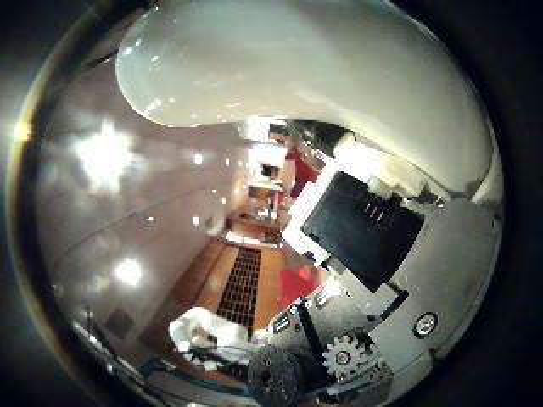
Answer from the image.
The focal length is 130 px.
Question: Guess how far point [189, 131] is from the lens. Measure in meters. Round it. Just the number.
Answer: 2.4

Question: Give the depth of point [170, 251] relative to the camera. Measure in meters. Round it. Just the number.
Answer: 2.5

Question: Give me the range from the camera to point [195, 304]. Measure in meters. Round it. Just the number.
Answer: 2.3

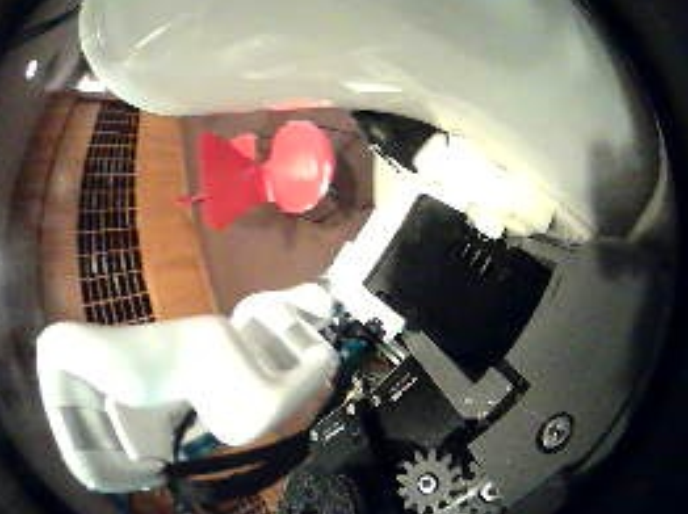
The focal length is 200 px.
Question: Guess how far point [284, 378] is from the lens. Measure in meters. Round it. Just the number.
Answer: 0.2

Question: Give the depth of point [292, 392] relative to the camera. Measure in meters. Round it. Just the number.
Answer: 0.2

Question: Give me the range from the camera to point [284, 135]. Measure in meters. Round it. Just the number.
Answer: 0.9

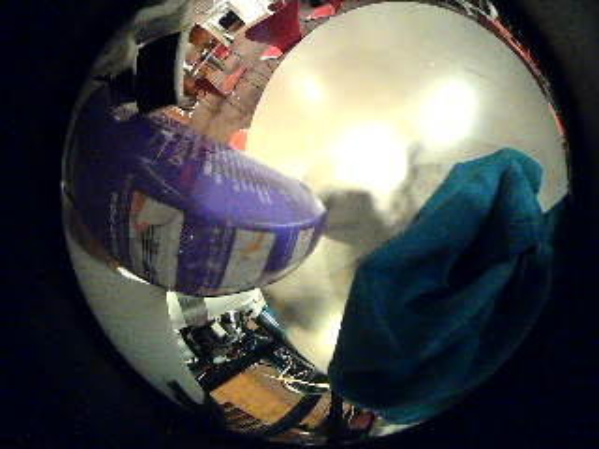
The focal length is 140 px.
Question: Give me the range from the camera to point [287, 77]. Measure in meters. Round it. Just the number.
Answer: 0.2

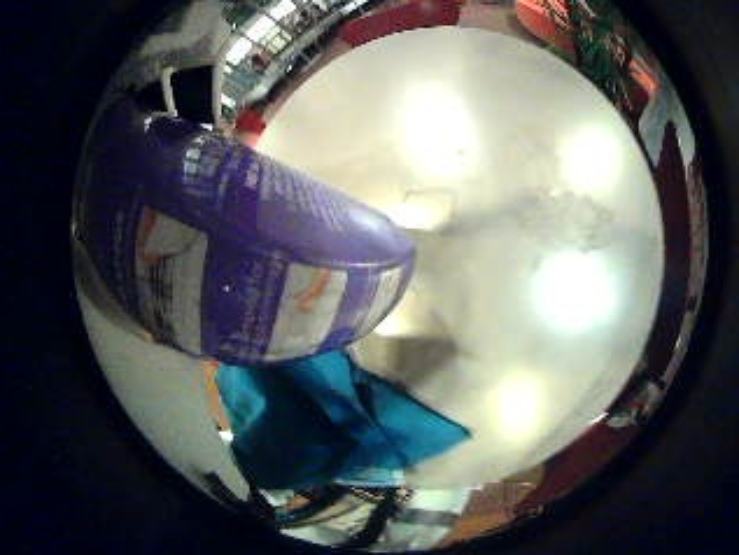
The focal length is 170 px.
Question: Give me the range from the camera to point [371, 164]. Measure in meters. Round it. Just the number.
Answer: 0.2

